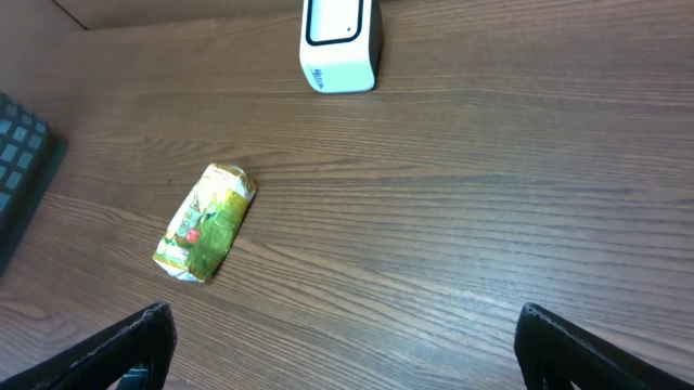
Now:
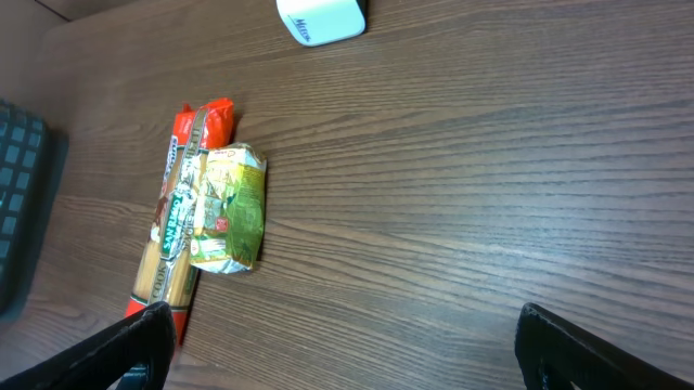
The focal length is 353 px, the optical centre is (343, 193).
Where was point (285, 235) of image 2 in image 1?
[276, 260]
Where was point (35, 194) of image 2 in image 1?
[21, 188]
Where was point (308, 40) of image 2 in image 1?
[321, 87]
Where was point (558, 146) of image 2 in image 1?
[528, 212]
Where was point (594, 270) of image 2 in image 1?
hidden
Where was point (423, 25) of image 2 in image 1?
[424, 92]
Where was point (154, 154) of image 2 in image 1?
[155, 167]
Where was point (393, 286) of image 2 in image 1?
[372, 319]
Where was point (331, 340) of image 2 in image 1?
[308, 365]
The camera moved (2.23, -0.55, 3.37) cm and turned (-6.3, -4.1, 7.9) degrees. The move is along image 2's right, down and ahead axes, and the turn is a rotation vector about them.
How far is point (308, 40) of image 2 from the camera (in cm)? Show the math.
In image 1: (321, 87)
Lens distortion: small
With the camera's turn undone = (321, 87) rotated by (6.3, 4.1, -7.9) degrees = (328, 46)
Parallax in x = 328 - 308 = 20 px
Pixels from centre = 328 - 343 = -15 px
Depth = (focal length × move right - pixels from centre × move ahead) / parallax = (353 × 2.23 - (-15) × 3.37) / 20 = (787.19 - (-50.55)) / 20 = 837.74 / 20 = 41.9 cm
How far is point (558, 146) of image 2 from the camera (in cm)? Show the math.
In image 1: (528, 212)
Lens distortion: small
With the camera's turn undone = (528, 212) rotated by (6.3, 4.1, -7.9) degrees = (561, 145)
Parallax in x = 561 - 558 = 3 px, too small to triangulate
Depth by eye ≈ 27.8 cm
